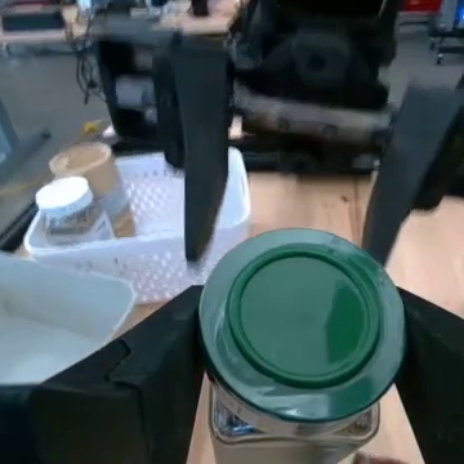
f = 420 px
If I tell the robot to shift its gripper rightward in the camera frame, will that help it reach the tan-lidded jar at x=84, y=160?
no
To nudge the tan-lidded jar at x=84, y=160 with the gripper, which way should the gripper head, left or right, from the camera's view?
left
